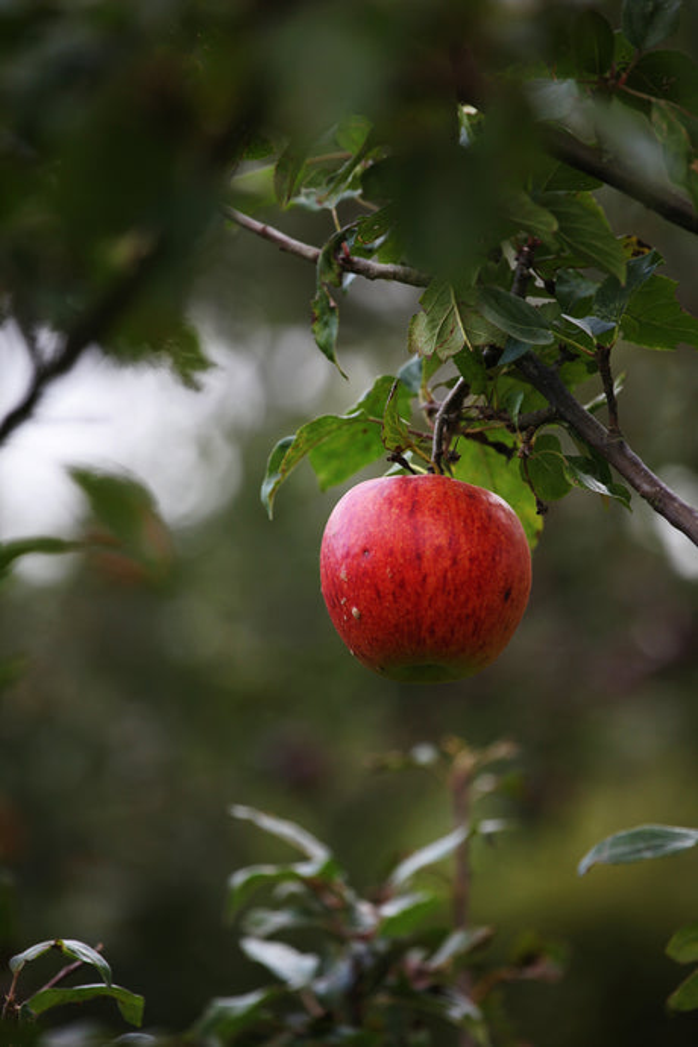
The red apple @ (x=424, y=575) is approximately 7.4 cm in width.
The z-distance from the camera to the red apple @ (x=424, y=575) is 41.6 cm.
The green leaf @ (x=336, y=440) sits 46.9 cm from the camera.
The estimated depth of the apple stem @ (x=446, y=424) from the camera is 43.9 cm.
